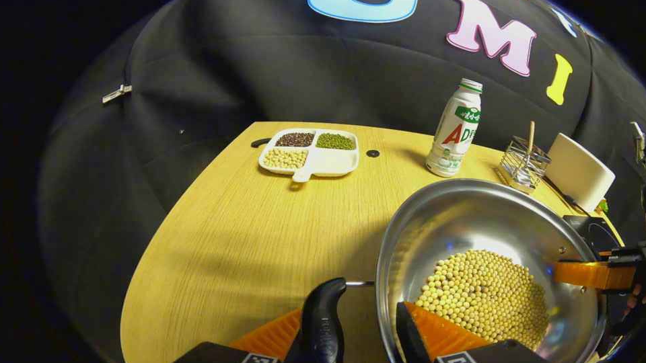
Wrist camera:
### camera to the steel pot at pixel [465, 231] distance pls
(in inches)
The camera is 7.7in from the steel pot at pixel [465, 231].

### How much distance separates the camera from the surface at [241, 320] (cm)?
Depth: 13.7cm.

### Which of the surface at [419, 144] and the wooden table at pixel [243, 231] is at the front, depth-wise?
Going with the wooden table at pixel [243, 231].

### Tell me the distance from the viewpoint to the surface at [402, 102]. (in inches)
It's 21.7in away.

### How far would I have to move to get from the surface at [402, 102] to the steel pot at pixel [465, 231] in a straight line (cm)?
Roughly 48.4cm in a straight line.

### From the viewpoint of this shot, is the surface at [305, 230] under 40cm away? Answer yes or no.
yes

